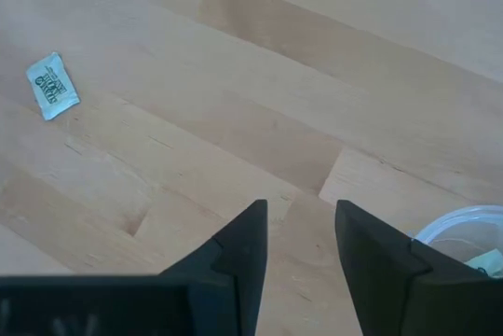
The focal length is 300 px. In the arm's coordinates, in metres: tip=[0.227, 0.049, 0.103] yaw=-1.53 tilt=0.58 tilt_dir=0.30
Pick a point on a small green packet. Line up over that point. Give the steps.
Small green packet: at (54, 90)
Spot straight below the gripper: (317, 224)
Error right in the picture ≈ -0.236 m
Error up in the picture ≈ 0.119 m
Picture right, in the arm's axes = (cos(yaw), sin(yaw)) = (cos(-1.53), sin(-1.53)) = (0.041, -0.999)
Picture up, in the arm's axes = (-sin(yaw), cos(yaw)) = (0.999, 0.041)
Move = error right × picture right + error up × picture up = -0.236 × (0.041, -0.999) + 0.119 × (0.999, 0.041) = (0.109, 0.241) m
Goal = tip + move = (0.227, 0.049) + (0.109, 0.241) = (0.336, 0.290) m
Length of the move = √(0.109² + 0.241²) = 0.265 m
Lined up before moving (within 0.02 m)? 0.265 ≥ 0.02, so no
